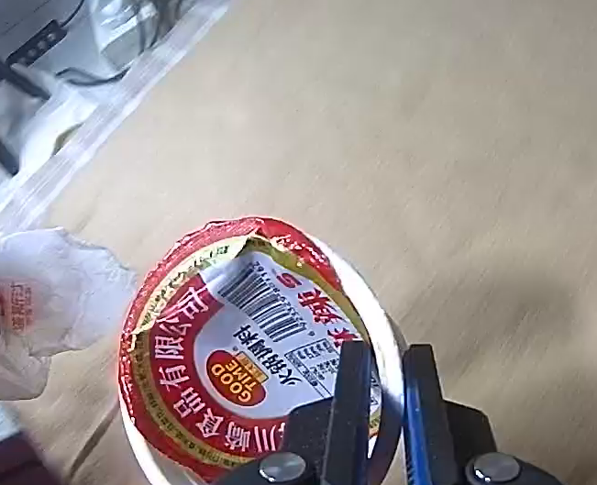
is the camera less than 30 centimetres away from the spot at (x=243, y=21)
Answer: no
Report the point-to-point distance between the spot at (x=307, y=303) and the spot at (x=273, y=283). Answer in cm.
Answer: About 0.9 centimetres, straight-line.
Judge whether the spot at (x=307, y=303) lies more than 5.9 centimetres away from the camera.
Answer: yes
